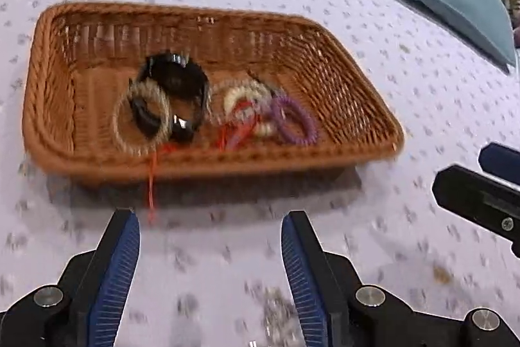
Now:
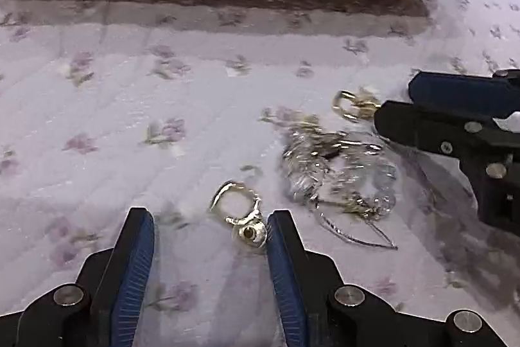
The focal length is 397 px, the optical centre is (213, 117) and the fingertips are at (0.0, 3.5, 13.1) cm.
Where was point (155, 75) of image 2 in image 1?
[175, 269]
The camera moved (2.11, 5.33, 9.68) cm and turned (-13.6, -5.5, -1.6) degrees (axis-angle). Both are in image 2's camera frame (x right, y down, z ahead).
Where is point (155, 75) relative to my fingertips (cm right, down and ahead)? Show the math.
Match in image 1: (175, 269)
Lens distortion: too large to triangulate
Depth ~ 15.8 cm
Right of the camera = (x - centre x) * depth / focal length = (155 - 213) * 15.8 / 397 = -2.3 cm
Down from the camera = (y - centre y) * depth / focal length = (75 - 117) * 15.8 / 397 = -1.7 cm
Offset = (right, down, depth) - fingertips = (-2.3, -1.7, 15.8) - (0.0, 3.5, 13.1) = (-2.3, -5.2, 2.7) cm
Between the fingers? no
